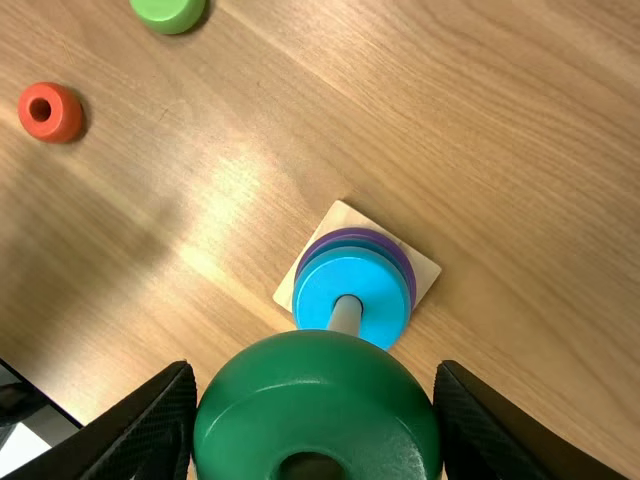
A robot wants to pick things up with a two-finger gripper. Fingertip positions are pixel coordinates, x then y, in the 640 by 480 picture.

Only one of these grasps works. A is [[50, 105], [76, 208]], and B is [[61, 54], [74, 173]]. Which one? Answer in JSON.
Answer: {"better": "B", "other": "finger_hits_object"}

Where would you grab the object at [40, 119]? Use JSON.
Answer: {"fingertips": [[52, 157], [67, 72]]}

